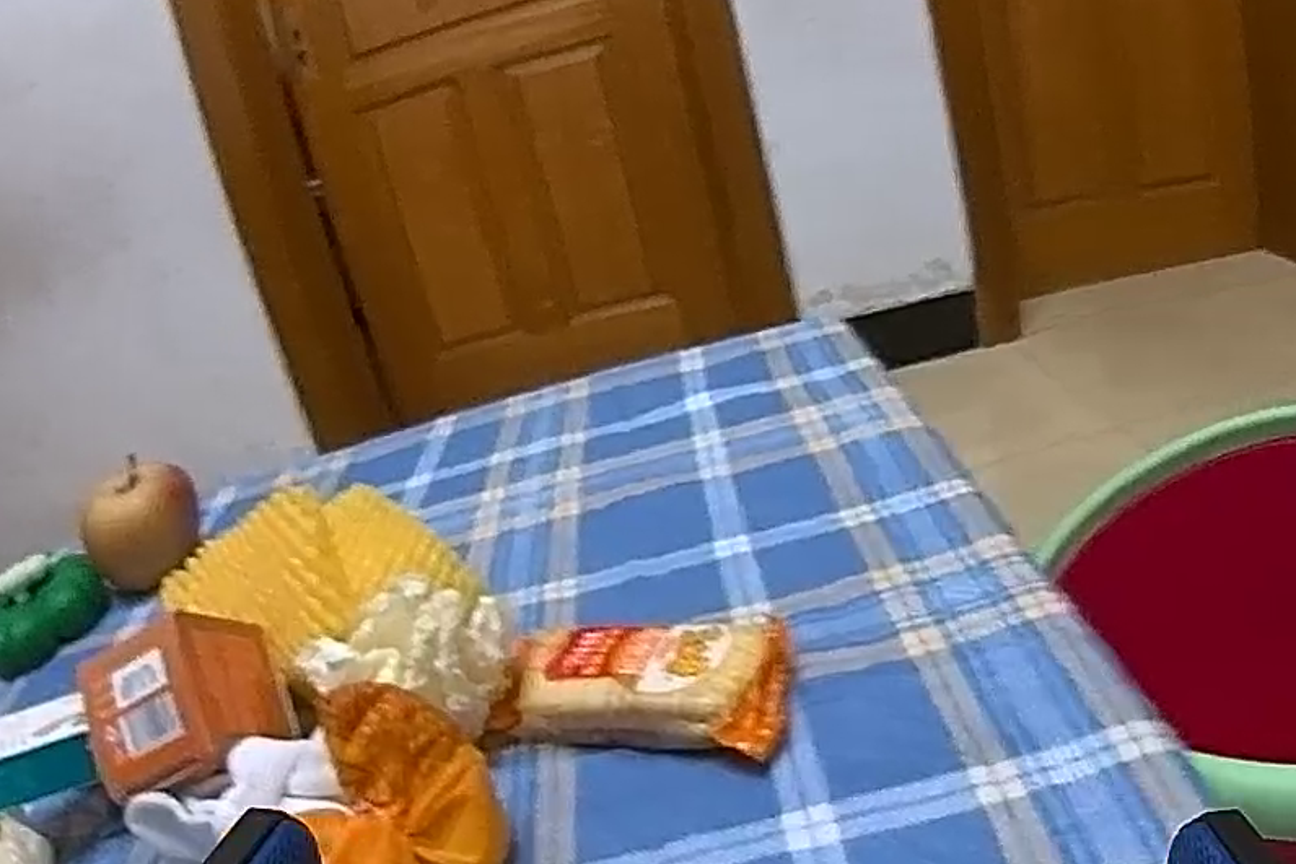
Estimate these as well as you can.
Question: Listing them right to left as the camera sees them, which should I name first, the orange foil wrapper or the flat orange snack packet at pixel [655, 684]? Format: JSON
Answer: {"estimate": "the flat orange snack packet"}

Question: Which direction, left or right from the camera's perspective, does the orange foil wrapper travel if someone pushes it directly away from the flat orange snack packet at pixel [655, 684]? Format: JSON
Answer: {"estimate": "left"}

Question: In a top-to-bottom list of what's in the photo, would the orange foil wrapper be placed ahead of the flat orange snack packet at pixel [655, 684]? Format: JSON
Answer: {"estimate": "no"}

